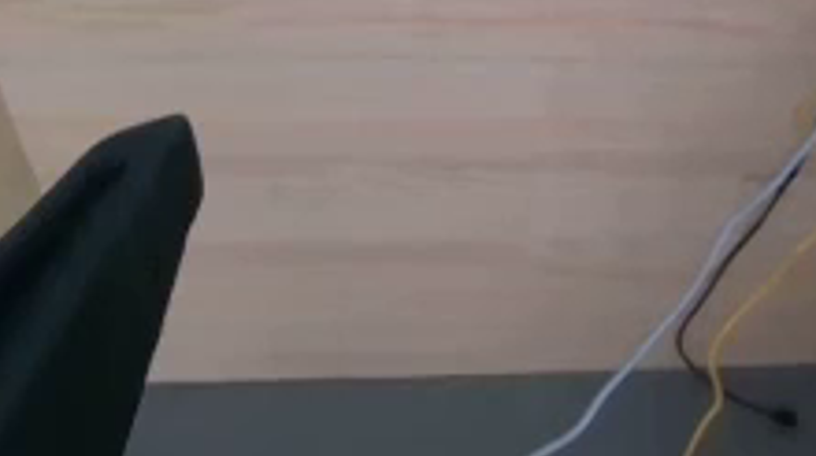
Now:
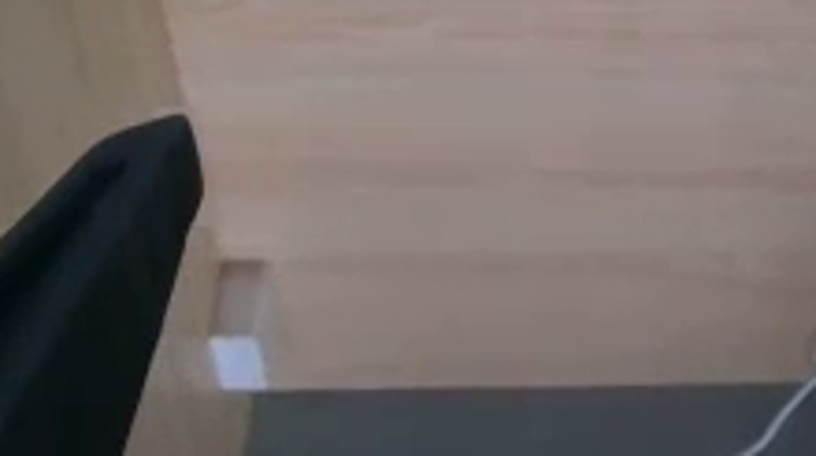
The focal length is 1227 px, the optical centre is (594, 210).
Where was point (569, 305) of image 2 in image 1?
[416, 292]
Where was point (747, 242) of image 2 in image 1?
[585, 227]
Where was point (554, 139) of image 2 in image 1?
[372, 124]
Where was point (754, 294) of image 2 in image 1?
[602, 280]
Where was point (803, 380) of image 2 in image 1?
[666, 366]
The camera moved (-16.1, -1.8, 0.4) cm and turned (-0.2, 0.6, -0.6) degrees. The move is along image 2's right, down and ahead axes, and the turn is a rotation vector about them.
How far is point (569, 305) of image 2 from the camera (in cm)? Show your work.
In image 1: (416, 292)
Lens distortion: small
Corrected for the turn = (416, 292) rotated by (0.2, -0.6, 0.6) degrees = (402, 286)
Disparity in x = 402 - 569 = -167 px
Pixels from centre = 402 - 594 = -192 px
Depth = (focal length · move right - pixels from centre · move ahead) / disparity = (1227 · (-16.1) - (-192) · 0.4) / (-167) = (-19754.7 - (-76.8)) / (-167) = -19677.9 / (-167) = 117.8 cm
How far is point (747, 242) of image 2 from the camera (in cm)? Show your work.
In image 1: (585, 227)
Lens distortion: small
Corrected for the turn = (585, 227) rotated by (0.2, -0.6, 0.6) degrees = (572, 223)
Disparity in x = 572 - 747 = -175 px
Pixels from centre = 572 - 594 = -22 px
Depth = (focal length · move right - pixels from centre · move ahead) / disparity = (1227 · (-16.1) - (-22) · 0.4) / (-175) = (-19754.7 - (-8.8)) / (-175) = -19745.9 / (-175) = 112.8 cm
